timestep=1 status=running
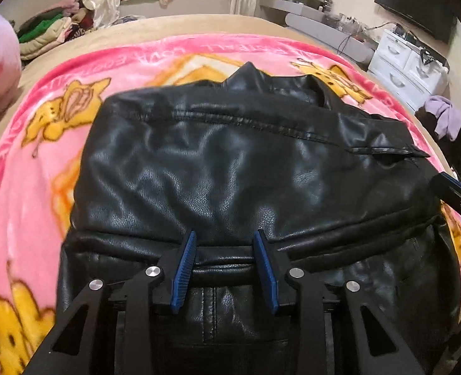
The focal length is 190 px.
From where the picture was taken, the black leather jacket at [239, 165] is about 5.3 inches away.
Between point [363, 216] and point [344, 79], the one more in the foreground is point [363, 216].
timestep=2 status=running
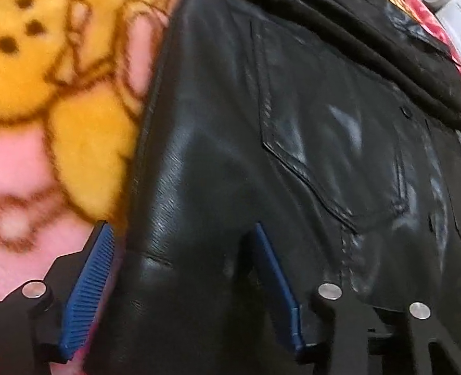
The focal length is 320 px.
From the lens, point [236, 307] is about 4.2 inches away.
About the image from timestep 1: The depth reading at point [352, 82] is 15.0 inches.
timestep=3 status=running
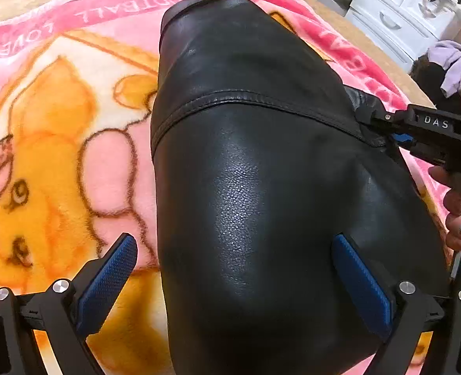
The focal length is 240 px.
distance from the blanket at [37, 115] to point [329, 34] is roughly 18.2 inches
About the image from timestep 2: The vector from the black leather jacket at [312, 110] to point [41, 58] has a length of 6.1 inches.
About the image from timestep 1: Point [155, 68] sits 11.9 inches from the camera.
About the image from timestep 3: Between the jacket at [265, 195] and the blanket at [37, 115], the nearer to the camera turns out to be the jacket.
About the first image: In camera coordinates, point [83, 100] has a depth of 8.9 inches.
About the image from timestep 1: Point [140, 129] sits 5.6 inches from the camera.
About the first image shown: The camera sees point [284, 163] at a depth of 5.6 inches.
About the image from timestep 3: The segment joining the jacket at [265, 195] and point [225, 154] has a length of 1.0 inches.
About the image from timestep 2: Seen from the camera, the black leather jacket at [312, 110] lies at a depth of 7.4 inches.
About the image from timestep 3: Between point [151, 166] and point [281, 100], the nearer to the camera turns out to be point [281, 100].
